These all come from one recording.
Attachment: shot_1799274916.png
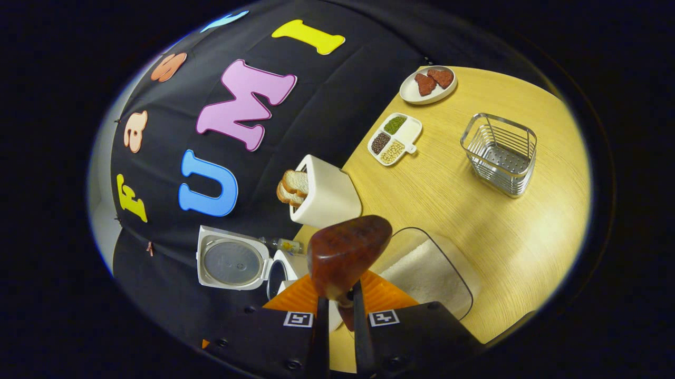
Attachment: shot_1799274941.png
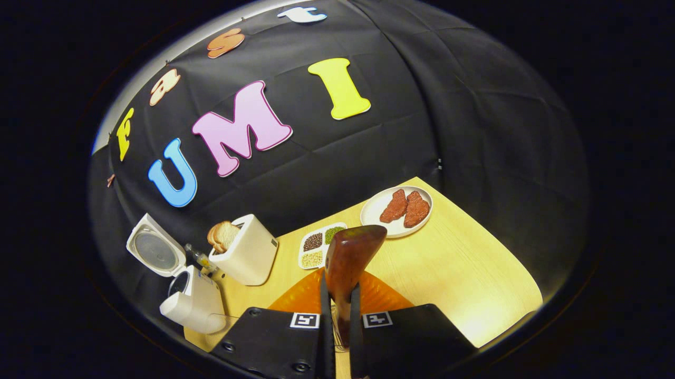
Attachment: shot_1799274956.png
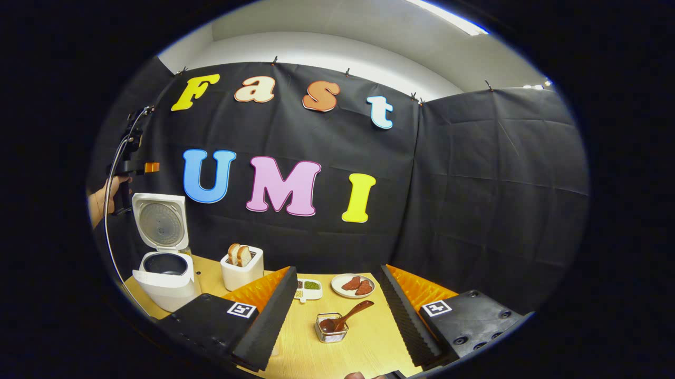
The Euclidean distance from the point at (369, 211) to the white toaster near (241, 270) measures 742 millimeters.
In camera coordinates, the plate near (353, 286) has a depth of 648 millimeters.
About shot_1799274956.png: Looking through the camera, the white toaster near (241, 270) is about 457 millimeters away.
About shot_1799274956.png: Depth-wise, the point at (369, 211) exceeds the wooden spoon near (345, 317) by 639 millimeters.
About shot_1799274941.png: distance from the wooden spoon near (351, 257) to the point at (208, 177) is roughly 732 millimeters
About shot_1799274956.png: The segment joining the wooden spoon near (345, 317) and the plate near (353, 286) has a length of 335 millimeters.
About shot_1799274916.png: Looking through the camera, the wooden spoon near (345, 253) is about 76 millimeters away.
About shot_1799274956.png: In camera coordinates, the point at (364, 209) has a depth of 958 millimeters.
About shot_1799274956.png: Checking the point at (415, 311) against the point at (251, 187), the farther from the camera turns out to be the point at (251, 187).
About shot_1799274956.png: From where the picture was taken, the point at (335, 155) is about 888 millimeters away.
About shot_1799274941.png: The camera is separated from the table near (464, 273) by 214 millimeters.
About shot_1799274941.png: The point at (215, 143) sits 507 millimeters from the camera.
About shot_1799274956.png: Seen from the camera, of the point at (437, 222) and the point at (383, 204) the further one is the point at (383, 204).
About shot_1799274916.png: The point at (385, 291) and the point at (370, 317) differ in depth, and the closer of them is the point at (370, 317).
